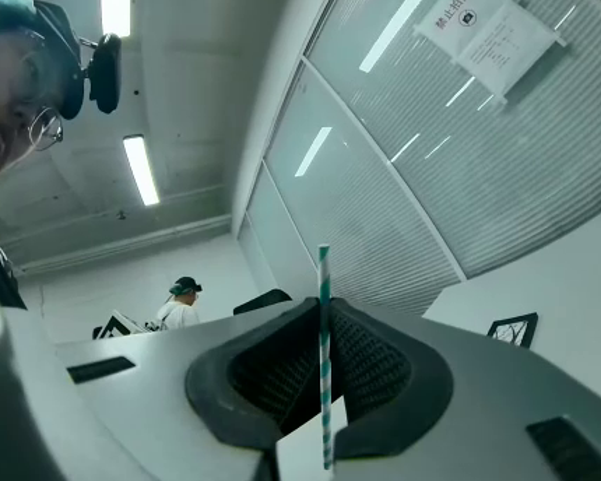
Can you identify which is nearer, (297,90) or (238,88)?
(297,90)

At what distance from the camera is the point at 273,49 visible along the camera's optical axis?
1.34 m

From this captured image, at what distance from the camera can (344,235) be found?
4.615 ft

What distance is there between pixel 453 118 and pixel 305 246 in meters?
1.50

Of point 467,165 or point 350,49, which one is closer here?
point 467,165

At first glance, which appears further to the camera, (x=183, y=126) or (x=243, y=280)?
(x=243, y=280)

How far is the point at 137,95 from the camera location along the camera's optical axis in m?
1.88

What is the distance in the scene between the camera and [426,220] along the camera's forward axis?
0.86m

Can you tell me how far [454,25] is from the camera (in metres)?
0.40

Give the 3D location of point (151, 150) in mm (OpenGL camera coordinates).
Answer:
(-2195, 1187, -2569)

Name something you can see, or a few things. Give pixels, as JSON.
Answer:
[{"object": "straw", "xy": [324, 339]}]

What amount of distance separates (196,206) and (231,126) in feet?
5.56

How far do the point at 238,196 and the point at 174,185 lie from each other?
1.29 metres

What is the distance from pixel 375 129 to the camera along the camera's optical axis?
0.92 m

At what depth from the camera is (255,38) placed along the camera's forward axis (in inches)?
59.91

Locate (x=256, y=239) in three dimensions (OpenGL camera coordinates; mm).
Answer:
(-619, 1, -2996)

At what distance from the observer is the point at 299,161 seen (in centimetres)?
157.2

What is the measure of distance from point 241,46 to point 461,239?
2.81 m
